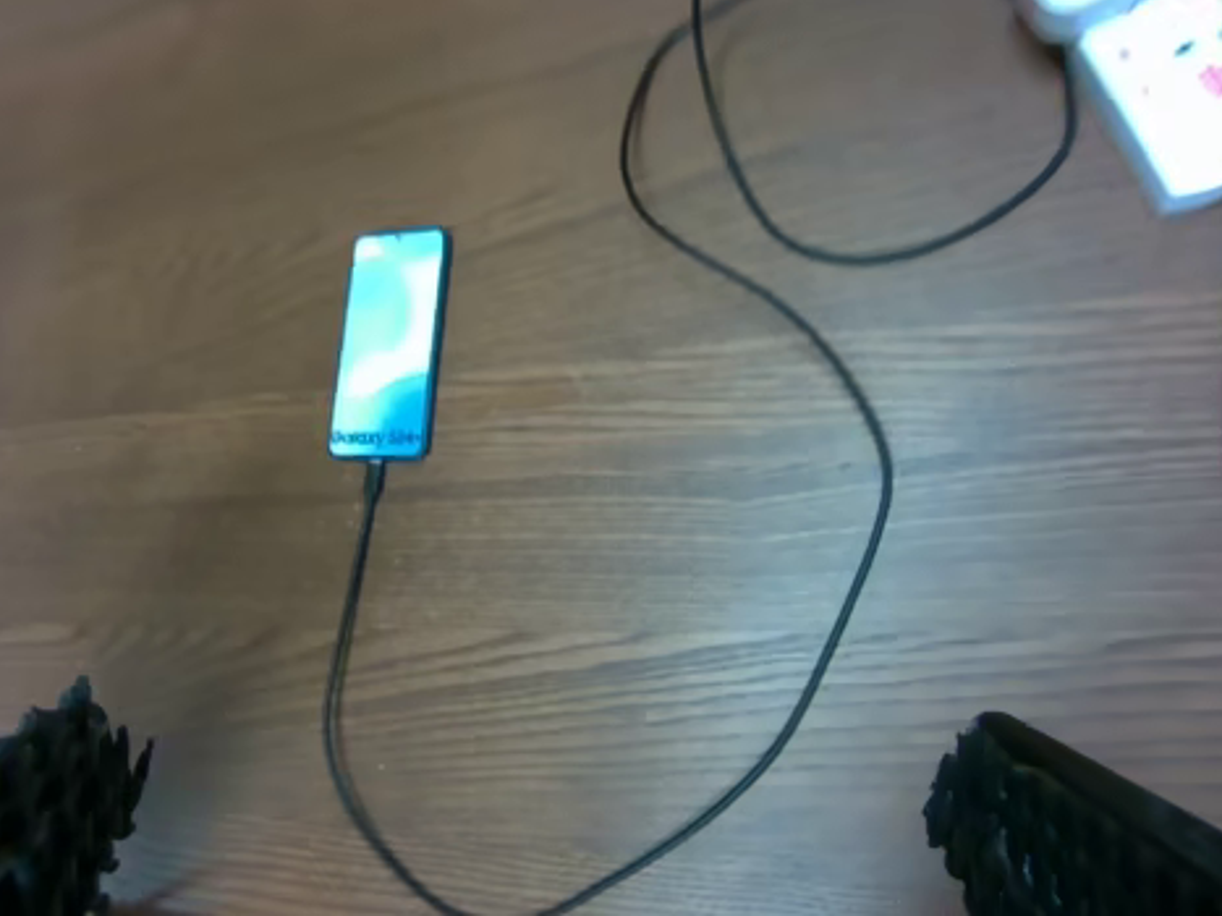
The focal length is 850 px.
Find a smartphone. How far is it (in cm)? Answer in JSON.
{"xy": [401, 260], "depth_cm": 58.0}
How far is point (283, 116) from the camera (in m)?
0.66
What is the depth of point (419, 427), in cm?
54.8
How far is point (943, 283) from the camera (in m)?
0.45
